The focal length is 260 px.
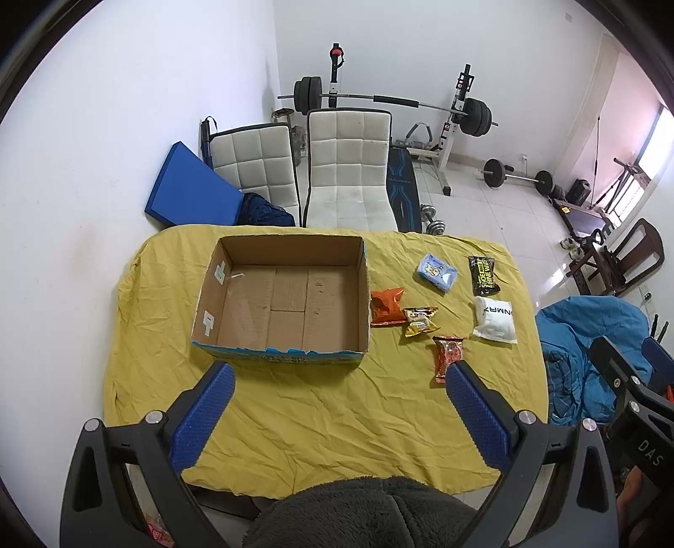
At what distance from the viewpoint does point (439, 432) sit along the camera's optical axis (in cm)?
43.8

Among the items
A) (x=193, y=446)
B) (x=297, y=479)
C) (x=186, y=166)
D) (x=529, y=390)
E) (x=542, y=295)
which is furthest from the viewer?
(x=542, y=295)

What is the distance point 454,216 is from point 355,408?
5.751ft

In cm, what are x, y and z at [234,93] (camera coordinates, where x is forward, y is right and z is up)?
(102.1, -56.0, 103.4)

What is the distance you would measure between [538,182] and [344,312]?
2.967 metres

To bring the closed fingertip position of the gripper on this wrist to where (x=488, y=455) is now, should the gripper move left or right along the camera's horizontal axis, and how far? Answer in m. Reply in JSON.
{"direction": "right", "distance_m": 0.056}

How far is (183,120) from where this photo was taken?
2.289 feet

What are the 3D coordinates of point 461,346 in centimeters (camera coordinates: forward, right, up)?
(51.6, 27.1, -13.4)

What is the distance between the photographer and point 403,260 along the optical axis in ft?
2.104

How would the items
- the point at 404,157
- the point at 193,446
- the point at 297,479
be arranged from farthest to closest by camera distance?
the point at 404,157 > the point at 297,479 > the point at 193,446

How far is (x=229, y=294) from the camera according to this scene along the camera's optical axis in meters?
0.576

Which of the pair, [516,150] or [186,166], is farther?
[516,150]

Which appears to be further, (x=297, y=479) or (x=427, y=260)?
(x=427, y=260)

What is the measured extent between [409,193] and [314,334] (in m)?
1.435

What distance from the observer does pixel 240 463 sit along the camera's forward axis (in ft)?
1.292

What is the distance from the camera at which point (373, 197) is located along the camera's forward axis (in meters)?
1.221

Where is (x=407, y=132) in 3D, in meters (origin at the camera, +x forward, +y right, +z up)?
(1.943, 0.608, 1.364)

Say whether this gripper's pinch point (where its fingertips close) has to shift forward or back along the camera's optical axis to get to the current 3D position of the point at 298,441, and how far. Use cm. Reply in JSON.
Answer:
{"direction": "forward", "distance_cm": 29.8}

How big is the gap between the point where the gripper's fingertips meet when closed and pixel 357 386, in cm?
39.8

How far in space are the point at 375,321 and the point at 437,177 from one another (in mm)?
1977

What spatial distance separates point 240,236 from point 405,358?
1.463 ft

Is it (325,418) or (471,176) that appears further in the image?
(471,176)

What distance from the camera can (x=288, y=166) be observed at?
1.020m

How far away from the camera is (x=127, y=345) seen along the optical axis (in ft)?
1.563

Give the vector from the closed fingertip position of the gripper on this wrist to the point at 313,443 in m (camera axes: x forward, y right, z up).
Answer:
(0.298, -0.047, -0.265)

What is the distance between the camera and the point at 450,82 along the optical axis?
1454 millimetres

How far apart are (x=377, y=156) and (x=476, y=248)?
0.722m
